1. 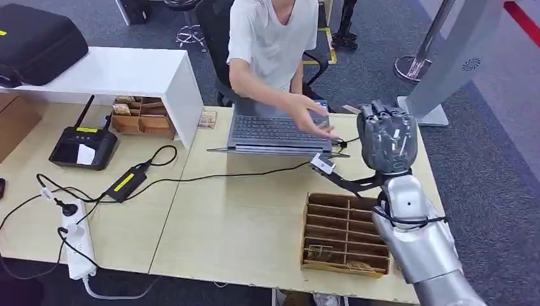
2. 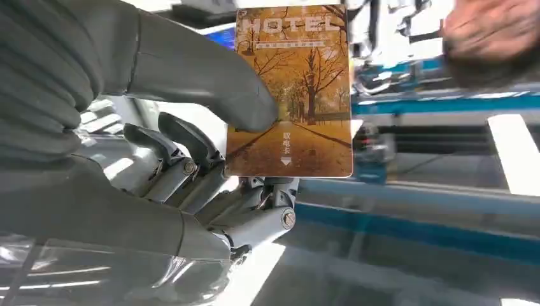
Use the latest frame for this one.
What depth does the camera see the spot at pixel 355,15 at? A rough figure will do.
roughly 1.6 m
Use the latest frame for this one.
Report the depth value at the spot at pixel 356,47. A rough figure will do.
roughly 1.7 m
